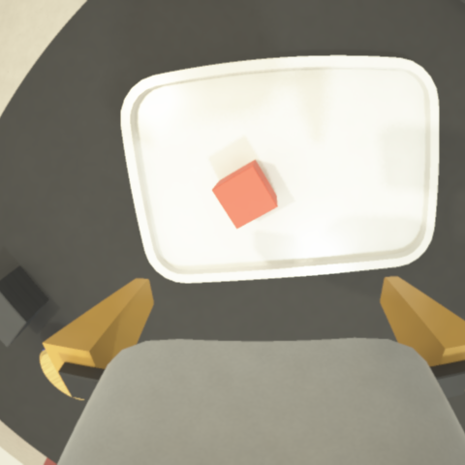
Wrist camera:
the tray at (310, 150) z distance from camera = 22.1 cm
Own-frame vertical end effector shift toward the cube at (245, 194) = Up
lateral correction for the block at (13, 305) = Left
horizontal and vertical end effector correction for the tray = Right 3.3 cm and up 5.2 cm
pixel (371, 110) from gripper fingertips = 15.9 cm
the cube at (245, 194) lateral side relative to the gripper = Left
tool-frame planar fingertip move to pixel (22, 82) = Left 22.5 cm and up 13.2 cm
